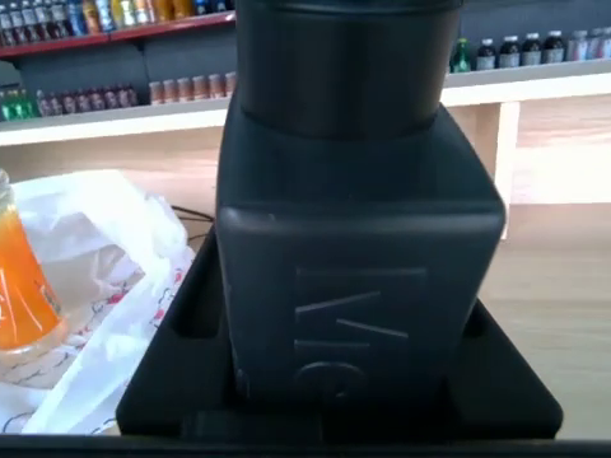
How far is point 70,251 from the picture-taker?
18.94 inches

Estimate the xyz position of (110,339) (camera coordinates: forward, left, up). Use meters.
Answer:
(0.313, 0.151, -0.085)

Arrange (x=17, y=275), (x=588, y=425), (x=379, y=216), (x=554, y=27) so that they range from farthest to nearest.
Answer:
(x=554, y=27)
(x=17, y=275)
(x=588, y=425)
(x=379, y=216)

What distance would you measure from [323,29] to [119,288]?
0.48 m

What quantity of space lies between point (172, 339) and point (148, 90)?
200.1cm

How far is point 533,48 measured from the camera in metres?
1.50

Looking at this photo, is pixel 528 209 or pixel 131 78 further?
pixel 131 78

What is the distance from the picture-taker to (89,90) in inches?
69.05

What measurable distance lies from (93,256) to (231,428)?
502mm

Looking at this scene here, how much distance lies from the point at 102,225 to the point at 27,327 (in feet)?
0.41

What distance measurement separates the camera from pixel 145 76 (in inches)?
71.89

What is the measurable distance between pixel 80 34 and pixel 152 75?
0.32 meters

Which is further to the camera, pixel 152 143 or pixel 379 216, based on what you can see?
pixel 152 143

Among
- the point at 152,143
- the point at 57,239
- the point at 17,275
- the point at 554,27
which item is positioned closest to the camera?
the point at 17,275

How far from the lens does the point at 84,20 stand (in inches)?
62.90

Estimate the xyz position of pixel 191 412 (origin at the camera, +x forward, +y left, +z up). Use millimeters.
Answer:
(65, 18, -29)

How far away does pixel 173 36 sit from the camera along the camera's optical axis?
1773mm

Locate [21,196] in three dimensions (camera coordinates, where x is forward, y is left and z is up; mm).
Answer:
(439, 313, 36)

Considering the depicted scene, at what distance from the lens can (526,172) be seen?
1.755ft

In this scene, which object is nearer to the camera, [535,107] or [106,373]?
[106,373]

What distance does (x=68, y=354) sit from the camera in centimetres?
38.3

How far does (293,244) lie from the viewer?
51 mm

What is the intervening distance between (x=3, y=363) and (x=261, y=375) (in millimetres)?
425
